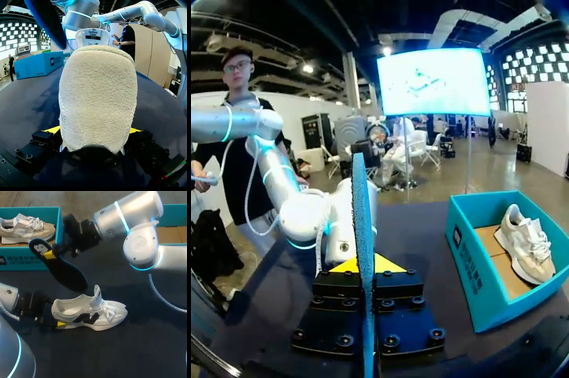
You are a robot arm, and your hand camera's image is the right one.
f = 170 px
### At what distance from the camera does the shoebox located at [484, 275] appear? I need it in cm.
23.9cm

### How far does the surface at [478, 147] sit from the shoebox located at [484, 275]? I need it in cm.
631.2cm

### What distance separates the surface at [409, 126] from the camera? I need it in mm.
2418mm

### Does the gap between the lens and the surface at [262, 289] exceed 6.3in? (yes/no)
yes

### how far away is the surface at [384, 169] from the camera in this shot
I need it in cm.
282.3cm

